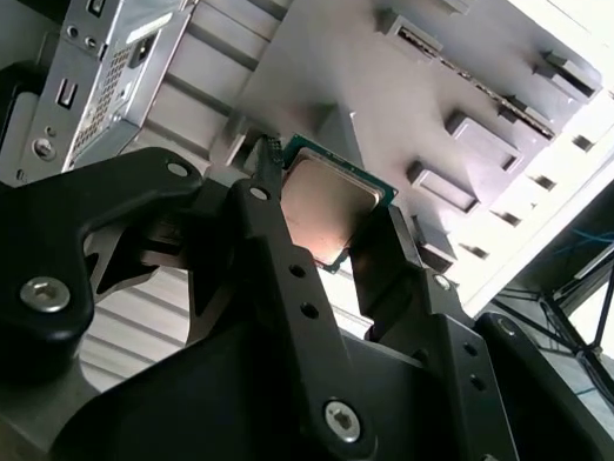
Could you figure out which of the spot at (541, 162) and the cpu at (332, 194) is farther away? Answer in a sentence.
The spot at (541, 162) is deeper.
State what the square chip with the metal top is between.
The black gripper's fingers
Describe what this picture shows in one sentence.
A black robotic gripper holds a computer processor over a pale, ridged surface with raised rectangular shapes, with a perforated metal casing at the upper left.
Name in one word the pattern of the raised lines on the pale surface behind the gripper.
Stripes
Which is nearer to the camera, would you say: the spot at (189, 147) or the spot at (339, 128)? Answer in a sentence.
It looks like the spot at (339, 128) is nearer.
